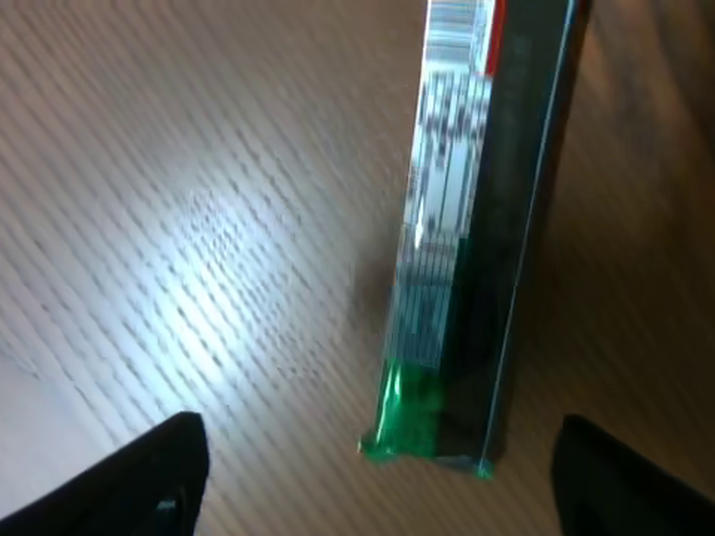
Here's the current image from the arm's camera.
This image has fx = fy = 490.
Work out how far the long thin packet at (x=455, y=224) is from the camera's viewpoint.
I'd estimate 0.110 metres.
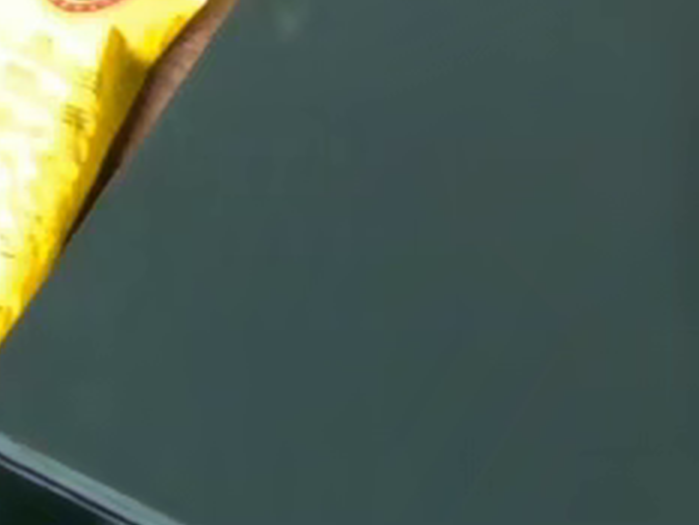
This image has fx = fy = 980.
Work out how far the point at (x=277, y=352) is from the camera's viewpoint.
I'd estimate 0.200 metres.
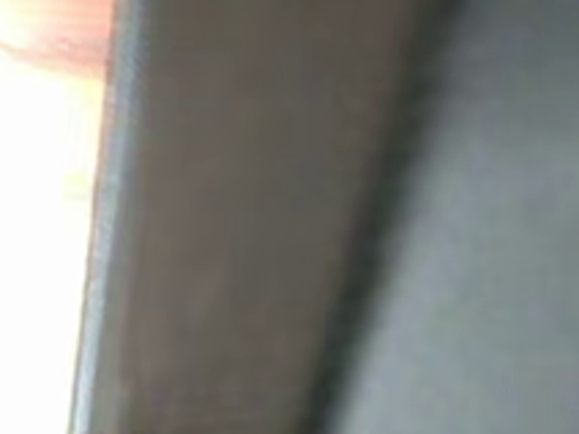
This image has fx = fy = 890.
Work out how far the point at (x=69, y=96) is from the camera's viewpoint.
I'd estimate 0.113 metres.
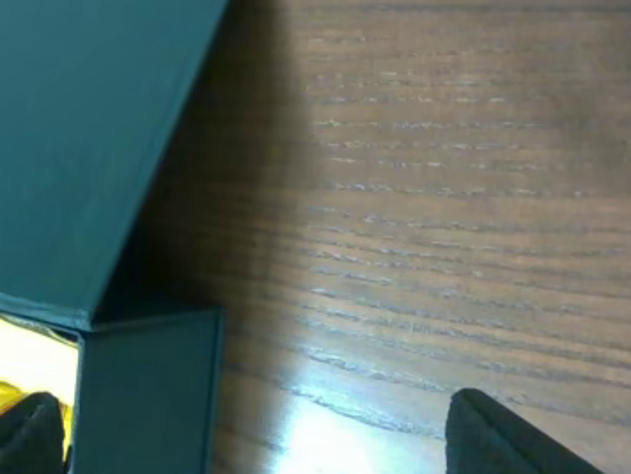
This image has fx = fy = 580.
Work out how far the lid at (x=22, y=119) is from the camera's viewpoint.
I'd estimate 0.211 metres.
